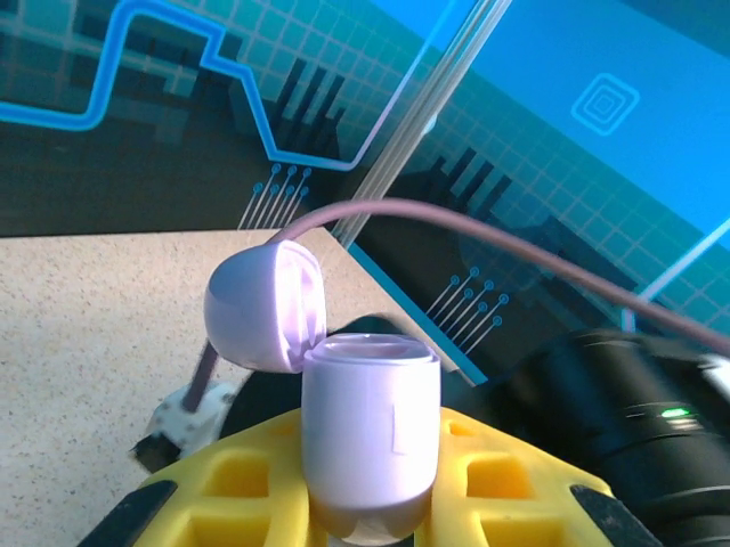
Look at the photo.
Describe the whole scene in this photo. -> Yellow gripper fingers are at the bottom of the view, with a smooth lavender object between them and another rounded lavender piece beside it. A pinkish cord arches across the view above a pale speckled surface. Behind are dark and blue panels printed with circuit-like lines and grids, and a dark, blurry object with a small green light is at the right.
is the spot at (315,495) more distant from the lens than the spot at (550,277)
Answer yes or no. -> no
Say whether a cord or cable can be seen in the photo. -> Yes, a cord arches across the view.
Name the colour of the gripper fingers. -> The gripper fingers are yellow.
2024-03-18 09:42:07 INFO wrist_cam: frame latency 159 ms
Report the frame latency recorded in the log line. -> The frame latency recorded is 159 ms.
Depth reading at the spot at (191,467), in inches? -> 2.6
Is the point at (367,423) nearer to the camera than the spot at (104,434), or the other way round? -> point at (367,423)
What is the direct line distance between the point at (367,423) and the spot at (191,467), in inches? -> 1.1
